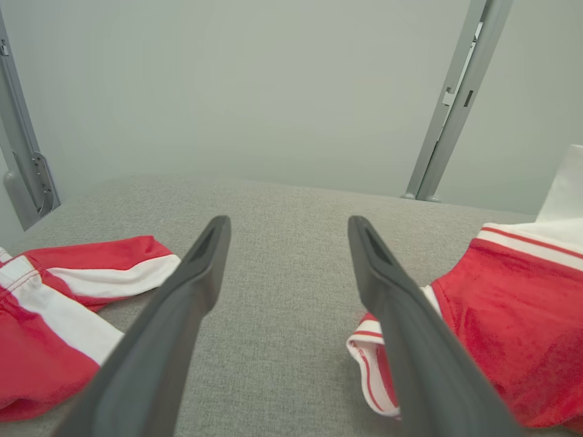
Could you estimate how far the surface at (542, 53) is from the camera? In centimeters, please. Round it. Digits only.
59

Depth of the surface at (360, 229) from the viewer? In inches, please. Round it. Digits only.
4

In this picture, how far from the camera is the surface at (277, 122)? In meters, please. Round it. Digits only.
0.69

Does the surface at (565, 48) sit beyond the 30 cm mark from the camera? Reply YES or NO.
YES.

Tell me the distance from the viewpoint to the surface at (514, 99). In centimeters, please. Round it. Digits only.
64

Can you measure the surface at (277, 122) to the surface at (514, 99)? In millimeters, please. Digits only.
515

